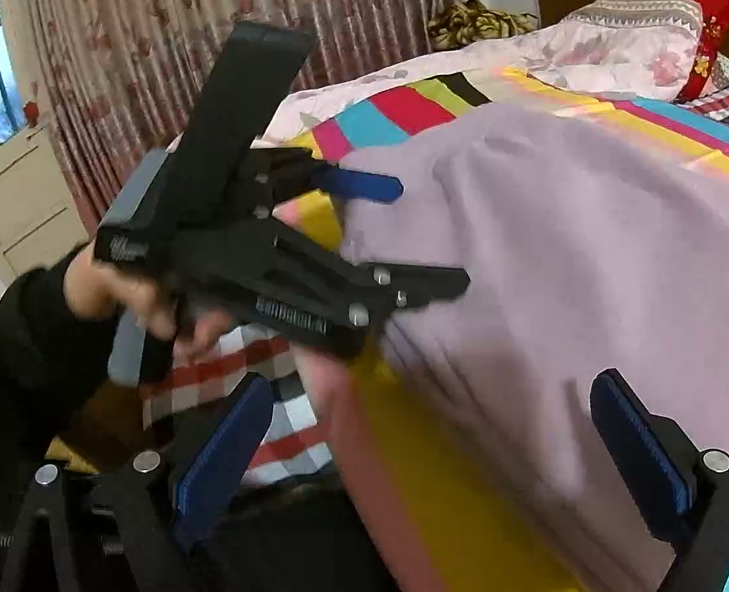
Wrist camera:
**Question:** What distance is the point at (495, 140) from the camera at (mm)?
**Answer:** 257 millimeters.

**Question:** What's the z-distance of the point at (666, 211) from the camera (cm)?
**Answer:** 17.5 centimeters.

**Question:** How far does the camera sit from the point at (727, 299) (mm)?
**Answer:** 131 millimeters.

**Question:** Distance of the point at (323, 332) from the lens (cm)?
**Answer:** 14.5 centimeters.

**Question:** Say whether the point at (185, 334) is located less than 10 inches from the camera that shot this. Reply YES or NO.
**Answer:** YES.

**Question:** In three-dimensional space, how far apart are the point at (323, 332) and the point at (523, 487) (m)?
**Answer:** 0.090 meters.

